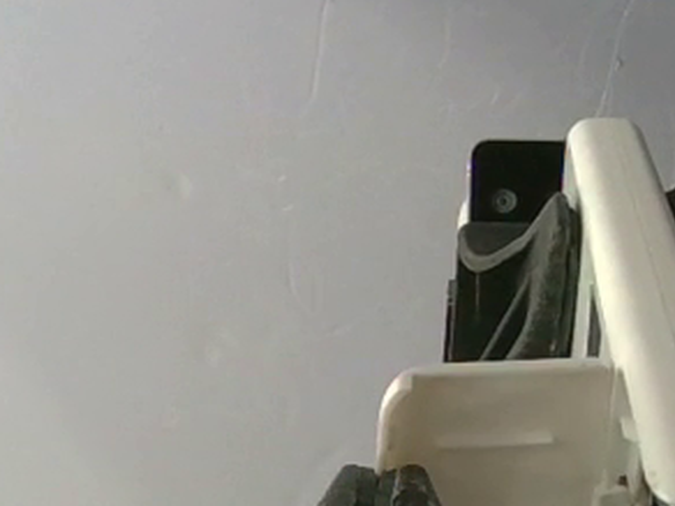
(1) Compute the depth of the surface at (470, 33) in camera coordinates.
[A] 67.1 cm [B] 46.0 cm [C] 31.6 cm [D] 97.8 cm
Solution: [A]
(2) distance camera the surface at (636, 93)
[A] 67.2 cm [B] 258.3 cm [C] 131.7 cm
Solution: [A]
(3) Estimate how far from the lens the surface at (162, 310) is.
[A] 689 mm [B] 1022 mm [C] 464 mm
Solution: [A]
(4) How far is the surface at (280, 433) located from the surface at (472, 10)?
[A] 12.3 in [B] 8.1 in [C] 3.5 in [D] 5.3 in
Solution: [A]
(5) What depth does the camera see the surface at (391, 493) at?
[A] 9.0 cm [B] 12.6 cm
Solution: [B]
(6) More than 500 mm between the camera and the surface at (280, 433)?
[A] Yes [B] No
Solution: [A]
